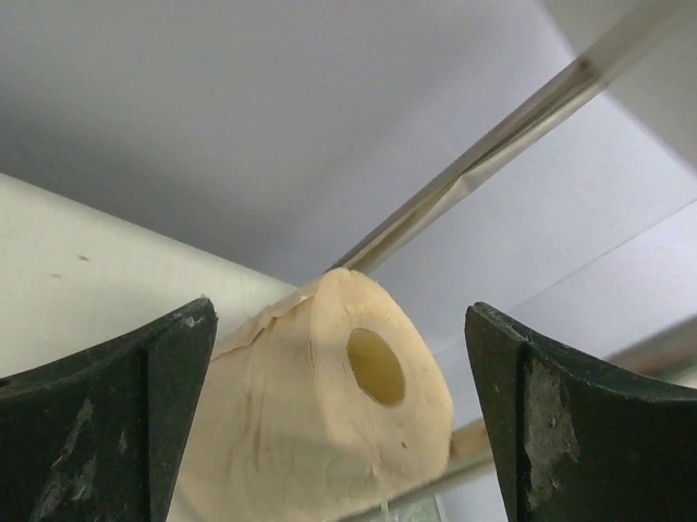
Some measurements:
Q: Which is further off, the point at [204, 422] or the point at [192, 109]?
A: The point at [192, 109].
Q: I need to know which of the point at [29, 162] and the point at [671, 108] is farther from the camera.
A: The point at [29, 162].
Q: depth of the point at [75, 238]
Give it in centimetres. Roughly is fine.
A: 26 centimetres.
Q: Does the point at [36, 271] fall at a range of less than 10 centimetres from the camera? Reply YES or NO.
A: NO.
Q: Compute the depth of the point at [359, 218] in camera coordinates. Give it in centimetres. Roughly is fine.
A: 40 centimetres.
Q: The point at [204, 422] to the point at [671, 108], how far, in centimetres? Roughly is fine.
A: 28 centimetres.
